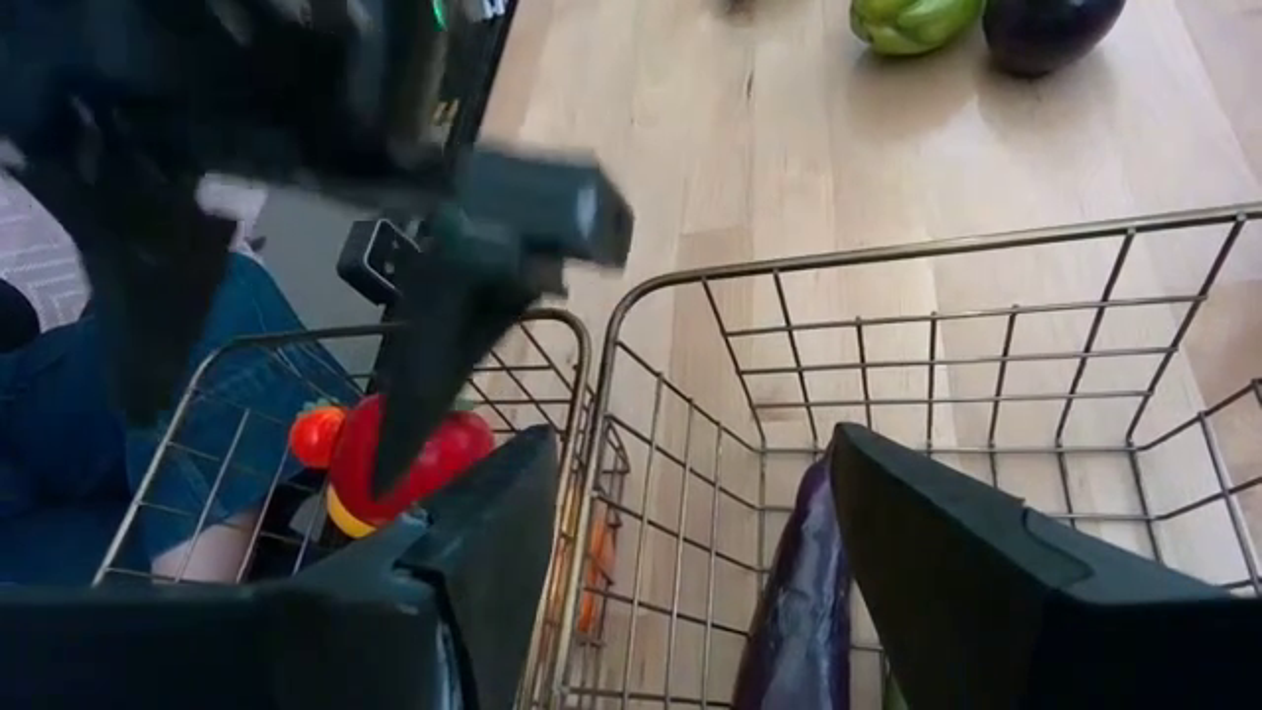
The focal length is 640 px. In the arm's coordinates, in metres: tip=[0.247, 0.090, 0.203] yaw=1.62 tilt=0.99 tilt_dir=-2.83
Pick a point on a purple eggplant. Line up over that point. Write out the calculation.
Purple eggplant: pixel (795, 661)
Where the gripper would land: (823, 631)
Error right in the picture ≈ -0.011 m
Error up in the picture ≈ -0.009 m
Picture right, in the arm's axes = (cos(yaw), sin(yaw)) = (cos(1.62), sin(1.62)) = (-0.049, 0.999)
Picture up, in the arm's axes = (-sin(yaw), cos(yaw)) = (-0.999, -0.049)
Move = error right × picture right + error up × picture up = -0.011 × (-0.049, 0.999) + (-0.009) × (-0.999, -0.049) = (0.010, -0.011) m
Target = tip + move = (0.247, 0.090) + (0.010, -0.011) = (0.257, 0.079) m
Distance to move = √(0.010² + (-0.011)²) = 0.015 m
Lined up before the move (within 0.02 m)? 0.015 < 0.02, so yes
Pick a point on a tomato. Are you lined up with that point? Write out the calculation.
Tomato: pixel (318, 425)
Where the gripper would land: (823, 631)
Error right in the picture ≈ -0.239 m
Error up in the picture ≈ 0.109 m
Picture right, in the arm's axes = (cos(yaw), sin(yaw)) = (cos(1.62), sin(1.62)) = (-0.049, 0.999)
Picture up, in the arm's axes = (-sin(yaw), cos(yaw)) = (-0.999, -0.049)
Move = error right × picture right + error up × picture up = -0.239 × (-0.049, 0.999) + 0.109 × (-0.999, -0.049) = (-0.097, -0.244) m
Target = tip + move = (0.247, 0.090) + (-0.097, -0.244) = (0.150, -0.154) m
Distance to move = √((-0.097)² + (-0.244)²) = 0.263 m
Lined up (within 0.02 m)? 0.263 ≥ 0.02, so no
